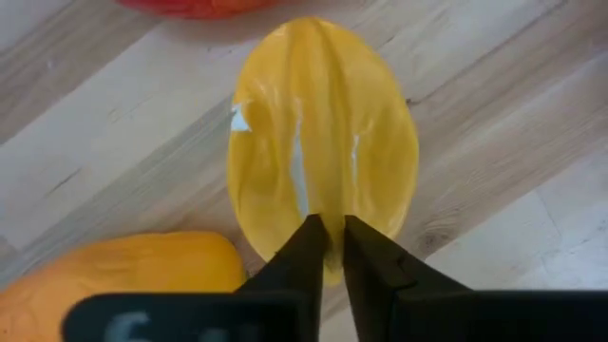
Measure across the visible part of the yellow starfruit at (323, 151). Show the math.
Real size ~ 7.5 cm
Edges: (229, 140), (417, 162)
Size in the image = sqrt((417 - 229)**2 + (162 - 140)**2) = 189 px
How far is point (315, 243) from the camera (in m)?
0.082
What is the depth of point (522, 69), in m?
0.157
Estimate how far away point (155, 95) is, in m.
0.149
